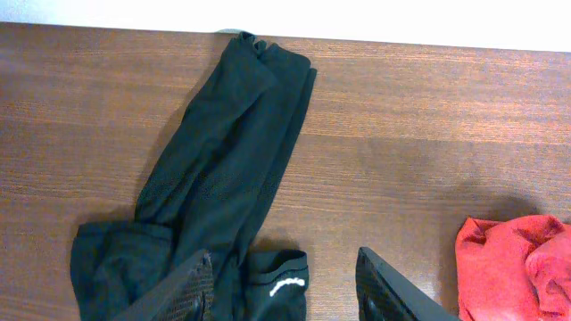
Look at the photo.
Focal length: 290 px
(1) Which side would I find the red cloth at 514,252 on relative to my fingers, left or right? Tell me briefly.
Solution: Right, no doubt.
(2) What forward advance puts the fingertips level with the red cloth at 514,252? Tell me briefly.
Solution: Around 0.193 m to go.
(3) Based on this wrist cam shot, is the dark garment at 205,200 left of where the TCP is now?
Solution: Yes.
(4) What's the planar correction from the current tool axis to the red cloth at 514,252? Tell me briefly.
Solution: The gripper should go 0.277 m right and 0.180 m down.
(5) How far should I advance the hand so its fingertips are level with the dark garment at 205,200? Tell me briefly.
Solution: It's 0.232 m.
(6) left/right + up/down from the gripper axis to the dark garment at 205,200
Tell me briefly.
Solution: It's 0.100 m left and 0.131 m down.
